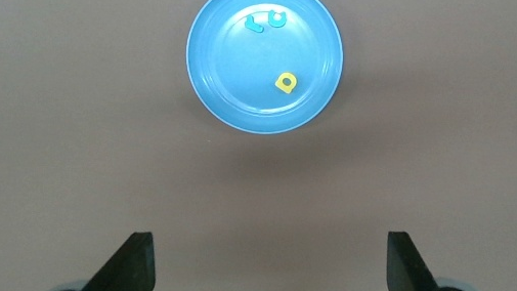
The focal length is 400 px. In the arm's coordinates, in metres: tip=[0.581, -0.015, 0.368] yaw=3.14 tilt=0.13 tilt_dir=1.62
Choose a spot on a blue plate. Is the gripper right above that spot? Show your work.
Blue plate: pixel (265, 55)
Spot straight below the gripper: (286, 78)
Error right in the image ≈ -0.026 m
Error up in the image ≈ 0.030 m
Image right, in the arm's axes = (cos(yaw), sin(yaw)) = (cos(3.14), sin(3.14)) = (-1.000, 0.002)
Image up, in the arm's axes = (-sin(yaw), cos(yaw)) = (-0.002, -1.000)
Move = error right × image right + error up × image up = -0.026 × (-1.000, 0.002) + 0.030 × (-0.002, -1.000) = (0.026, -0.030) m
Goal = tip + move = (0.581, -0.015) + (0.026, -0.030) = (0.607, -0.045) m
Distance to move = √(0.026² + (-0.030)²) = 0.040 m
Lined up (within 0.02 m)? 0.040 ≥ 0.02, so no
